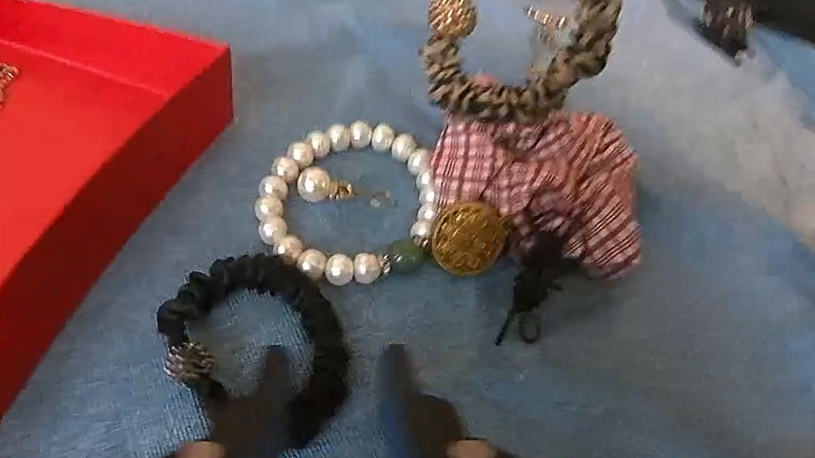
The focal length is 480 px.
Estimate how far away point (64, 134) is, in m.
0.176
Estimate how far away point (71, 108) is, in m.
0.185
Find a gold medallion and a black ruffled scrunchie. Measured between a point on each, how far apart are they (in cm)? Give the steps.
Gold medallion: pixel (468, 232), depth: about 15.0 cm
Black ruffled scrunchie: pixel (263, 275), depth: about 14.5 cm
Difference across the image: about 6.5 cm
Depth difference = 15.0 - 14.5 = 0.5 cm
Distance = sqrt(difference across the image^2 + depth difference^2) = sqrt(6.5^2 + 0.5^2) = 6.5 cm
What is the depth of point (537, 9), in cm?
27.6
